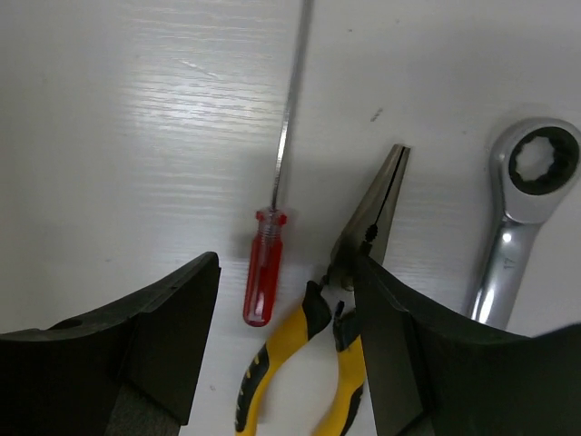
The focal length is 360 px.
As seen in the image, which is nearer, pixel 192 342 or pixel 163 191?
pixel 192 342

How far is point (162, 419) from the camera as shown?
0.090m

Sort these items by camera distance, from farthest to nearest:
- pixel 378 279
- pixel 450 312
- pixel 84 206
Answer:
1. pixel 84 206
2. pixel 378 279
3. pixel 450 312

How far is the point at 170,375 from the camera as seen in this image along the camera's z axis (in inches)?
3.69

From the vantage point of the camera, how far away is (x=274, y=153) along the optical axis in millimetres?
150

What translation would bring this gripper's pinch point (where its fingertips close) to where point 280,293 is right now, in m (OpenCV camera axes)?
(-0.003, 0.018, 0.021)

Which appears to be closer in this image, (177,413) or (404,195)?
(177,413)

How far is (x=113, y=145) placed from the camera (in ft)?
0.504

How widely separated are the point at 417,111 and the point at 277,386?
151mm

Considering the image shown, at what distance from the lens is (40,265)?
0.174m

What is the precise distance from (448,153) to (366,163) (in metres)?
0.034

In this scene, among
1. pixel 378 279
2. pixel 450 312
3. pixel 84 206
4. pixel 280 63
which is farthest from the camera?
pixel 84 206

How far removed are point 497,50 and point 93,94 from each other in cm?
16.2

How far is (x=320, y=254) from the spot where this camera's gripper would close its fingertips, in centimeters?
2.1

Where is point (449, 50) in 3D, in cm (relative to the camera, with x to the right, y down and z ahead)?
(5.8, -6.3, 13.4)

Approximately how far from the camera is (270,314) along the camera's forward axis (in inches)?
6.50

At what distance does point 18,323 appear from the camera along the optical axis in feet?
0.608

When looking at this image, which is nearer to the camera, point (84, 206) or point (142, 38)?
point (142, 38)

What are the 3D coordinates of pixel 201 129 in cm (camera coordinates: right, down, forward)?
(-4.1, -3.6, 14.9)

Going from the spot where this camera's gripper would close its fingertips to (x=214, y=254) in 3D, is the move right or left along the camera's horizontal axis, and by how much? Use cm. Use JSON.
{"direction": "left", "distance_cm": 2.8}

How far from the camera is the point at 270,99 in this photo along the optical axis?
14.4cm

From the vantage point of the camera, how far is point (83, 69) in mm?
145

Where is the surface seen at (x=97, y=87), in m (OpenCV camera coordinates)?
(-0.084, -0.053, 0.147)

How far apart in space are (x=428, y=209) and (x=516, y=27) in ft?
0.246

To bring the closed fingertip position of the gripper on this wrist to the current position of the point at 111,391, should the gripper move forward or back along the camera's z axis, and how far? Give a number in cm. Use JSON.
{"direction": "back", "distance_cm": 8.3}

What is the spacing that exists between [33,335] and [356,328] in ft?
0.408

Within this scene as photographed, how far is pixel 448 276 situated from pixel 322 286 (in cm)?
5.8
